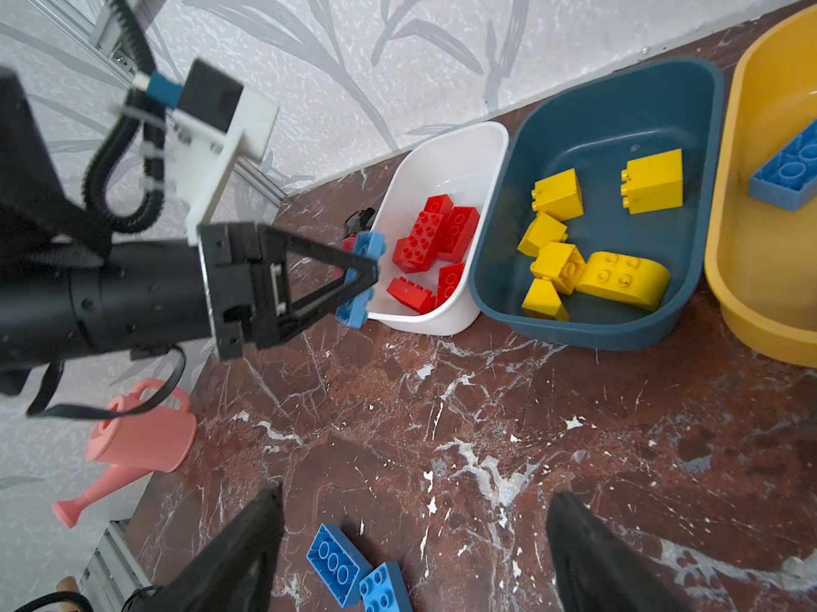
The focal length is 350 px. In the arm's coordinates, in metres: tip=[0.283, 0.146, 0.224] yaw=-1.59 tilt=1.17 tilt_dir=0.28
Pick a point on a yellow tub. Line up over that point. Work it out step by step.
Yellow tub: pixel (806, 258)
Going straight down, the gripper lands at: (581, 541)
Gap right in the picture ≈ 0.186 m
Gap up in the picture ≈ 0.146 m
Picture right, in the arm's axes = (cos(yaw), sin(yaw)) = (cos(-1.59), sin(-1.59)) = (-0.019, -1.000)
Picture up, in the arm's axes = (-sin(yaw), cos(yaw)) = (1.000, -0.019)
Move = gap right · picture right + gap up · picture up = 0.186 · (-0.019, -1.000) + 0.146 · (1.000, -0.019) = (0.142, -0.189) m
Goal = tip + move = (0.283, 0.146) + (0.142, -0.189) = (0.425, -0.043) m
Distance to move = √(0.142² + (-0.189)²) = 0.236 m
Lined up to begin with (within 0.02 m)? 0.236 ≥ 0.02, so no
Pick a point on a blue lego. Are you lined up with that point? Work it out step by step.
Blue lego: pixel (788, 187)
Going straight down, the gripper lands at: (581, 541)
Gap right in the picture ≈ 0.197 m
Gap up in the picture ≈ 0.192 m
Picture right, in the arm's axes = (cos(yaw), sin(yaw)) = (cos(-1.59), sin(-1.59)) = (-0.019, -1.000)
Picture up, in the arm's axes = (-sin(yaw), cos(yaw)) = (1.000, -0.019)
Move = gap right · picture right + gap up · picture up = 0.197 · (-0.019, -1.000) + 0.192 · (1.000, -0.019) = (0.188, -0.201) m
Goal = tip + move = (0.283, 0.146) + (0.188, -0.201) = (0.471, -0.055) m
Distance to move = √(0.188² + (-0.201)²) = 0.275 m
Lined up (within 0.02 m)? 0.275 ≥ 0.02, so no
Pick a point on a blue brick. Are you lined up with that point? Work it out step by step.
Blue brick: pixel (332, 551)
Going straight down, the gripper lands at: (581, 541)
Gap right in the picture ≈ -0.221 m
Gap up in the picture ≈ -0.001 m
Picture right, in the arm's axes = (cos(yaw), sin(yaw)) = (cos(-1.59), sin(-1.59)) = (-0.019, -1.000)
Picture up, in the arm's axes = (-sin(yaw), cos(yaw)) = (1.000, -0.019)
Move = gap right · picture right + gap up · picture up = -0.221 · (-0.019, -1.000) + (-0.001) · (1.000, -0.019) = (0.003, 0.221) m
Goal = tip + move = (0.283, 0.146) + (0.003, 0.221) = (0.286, 0.367) m
Distance to move = √(0.003² + 0.221²) = 0.221 m
Lined up (within 0.02 m)? 0.221 ≥ 0.02, so no
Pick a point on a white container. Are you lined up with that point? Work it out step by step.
White container: pixel (455, 164)
Going straight down, the gripper lands at: (581, 541)
Gap right in the picture ≈ -0.043 m
Gap up in the picture ≈ 0.403 m
Picture right, in the arm's axes = (cos(yaw), sin(yaw)) = (cos(-1.59), sin(-1.59)) = (-0.019, -1.000)
Picture up, in the arm's axes = (-sin(yaw), cos(yaw)) = (1.000, -0.019)
Move = gap right · picture right + gap up · picture up = -0.043 · (-0.019, -1.000) + 0.403 · (1.000, -0.019) = (0.404, 0.035) m
Goal = tip + move = (0.283, 0.146) + (0.404, 0.035) = (0.687, 0.181) m
Distance to move = √(0.404² + 0.035²) = 0.406 m
Lined up (within 0.02 m)? 0.406 ≥ 0.02, so no
